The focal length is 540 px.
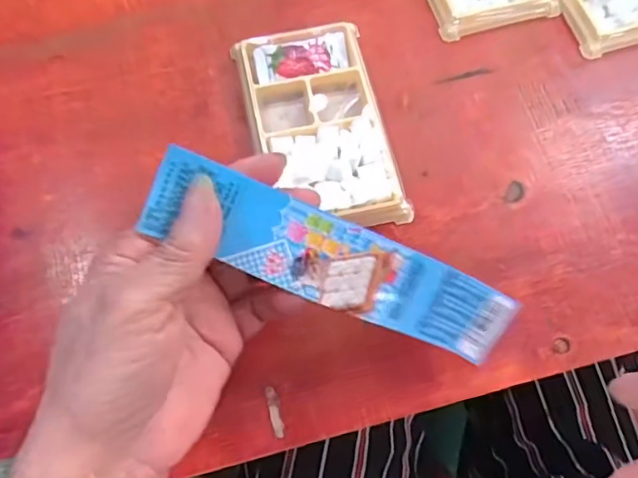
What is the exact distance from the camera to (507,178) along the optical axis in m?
0.31

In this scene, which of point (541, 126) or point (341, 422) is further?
point (541, 126)

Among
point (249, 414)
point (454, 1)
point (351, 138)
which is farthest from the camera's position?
point (454, 1)

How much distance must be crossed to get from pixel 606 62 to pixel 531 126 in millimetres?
71

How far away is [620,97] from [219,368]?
0.935 ft

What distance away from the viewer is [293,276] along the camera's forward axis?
0.23 metres

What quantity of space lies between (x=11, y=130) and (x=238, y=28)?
0.15 meters

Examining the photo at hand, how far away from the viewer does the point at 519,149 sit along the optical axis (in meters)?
0.32

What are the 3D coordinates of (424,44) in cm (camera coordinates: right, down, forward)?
(6.8, -12.5, 34.9)

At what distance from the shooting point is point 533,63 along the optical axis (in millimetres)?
342

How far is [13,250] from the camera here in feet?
0.98

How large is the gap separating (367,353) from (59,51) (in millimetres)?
272

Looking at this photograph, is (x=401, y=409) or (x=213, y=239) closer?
(x=213, y=239)

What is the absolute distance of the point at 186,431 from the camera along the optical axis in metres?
0.22

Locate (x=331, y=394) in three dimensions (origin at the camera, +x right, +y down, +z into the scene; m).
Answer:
(0.006, 0.080, 0.278)

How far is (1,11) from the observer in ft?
1.18

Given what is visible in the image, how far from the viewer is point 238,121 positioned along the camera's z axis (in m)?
0.33

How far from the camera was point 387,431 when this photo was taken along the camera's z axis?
17.52 inches

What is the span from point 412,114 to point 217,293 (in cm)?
16.5

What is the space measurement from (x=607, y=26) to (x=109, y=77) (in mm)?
312

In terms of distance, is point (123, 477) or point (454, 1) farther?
point (454, 1)

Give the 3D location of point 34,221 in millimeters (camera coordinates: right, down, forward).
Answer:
(-158, -10, 303)

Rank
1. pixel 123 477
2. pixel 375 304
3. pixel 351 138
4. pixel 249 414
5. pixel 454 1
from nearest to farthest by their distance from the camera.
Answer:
1. pixel 123 477
2. pixel 375 304
3. pixel 249 414
4. pixel 351 138
5. pixel 454 1
